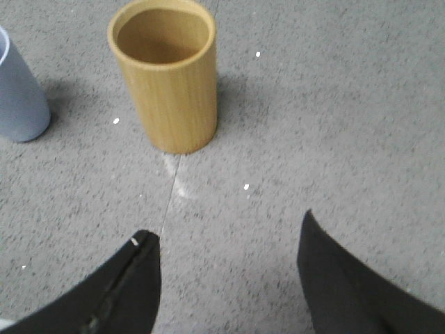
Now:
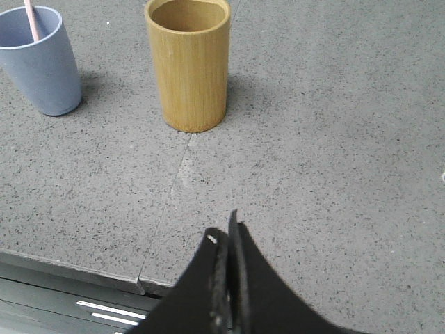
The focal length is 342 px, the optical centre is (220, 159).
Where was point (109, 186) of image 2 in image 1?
[92, 228]
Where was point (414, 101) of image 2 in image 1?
[430, 98]
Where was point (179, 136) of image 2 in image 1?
[166, 159]
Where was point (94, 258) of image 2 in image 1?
hidden
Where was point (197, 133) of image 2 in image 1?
[186, 154]
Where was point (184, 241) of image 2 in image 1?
[181, 291]
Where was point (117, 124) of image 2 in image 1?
[94, 149]
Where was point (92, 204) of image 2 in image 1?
[75, 253]
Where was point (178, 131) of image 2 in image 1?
[165, 154]
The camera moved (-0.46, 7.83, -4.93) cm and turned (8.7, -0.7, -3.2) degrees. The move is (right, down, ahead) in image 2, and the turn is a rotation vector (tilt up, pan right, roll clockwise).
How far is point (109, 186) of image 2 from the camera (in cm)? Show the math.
Match in image 1: (92, 228)
Lens distortion: small
Without the rotation = (92, 228) rotated by (-8.7, 0.7, 3.2) degrees = (86, 276)
Parallax in y = 276 - 186 = 90 px
Pixels from centre = 276 - 159 = 117 px
Depth = (focal length · move down - pixels from centre · move ahead) / parallax = (342 · 7.83 - 117 · (-4.93)) / 90 = (2677.86 - (-576.81)) / 90 = 3254.67 / 90 = 36.2 cm
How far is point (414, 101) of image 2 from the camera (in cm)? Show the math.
Match in image 1: (430, 98)
Lens distortion: small
Without the rotation = (430, 98) rotated by (-8.7, 0.7, 3.2) degrees = (435, 162)
Parallax in y = 162 - 101 = 61 px
Pixels from centre = 162 - 159 = 3 px
Depth = (focal length · move down - pixels from centre · move ahead) / parallax = (342 · 7.83 - 3 · (-4.93)) / 61 = (2677.86 - (-14.79)) / 61 = 2692.65 / 61 = 44.1 cm
